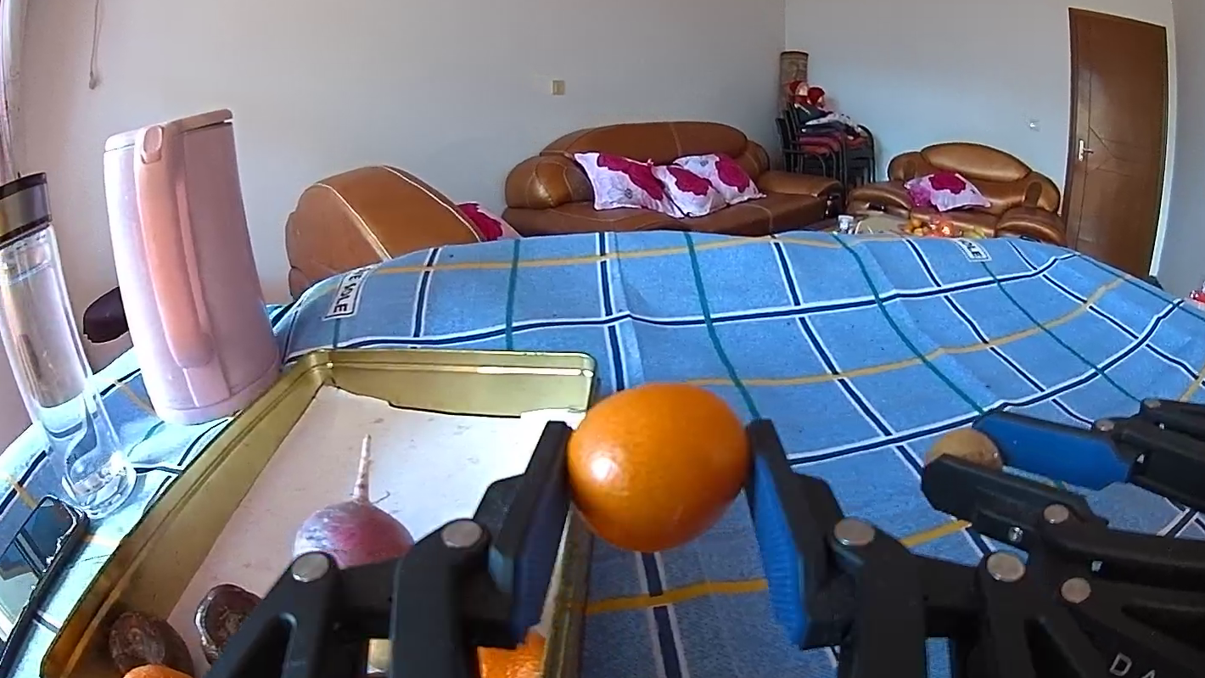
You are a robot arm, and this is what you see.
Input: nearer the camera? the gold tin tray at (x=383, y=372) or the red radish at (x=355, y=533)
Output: The red radish.
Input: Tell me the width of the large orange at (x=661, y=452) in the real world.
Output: 37 millimeters.
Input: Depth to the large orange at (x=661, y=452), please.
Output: 96 millimeters.
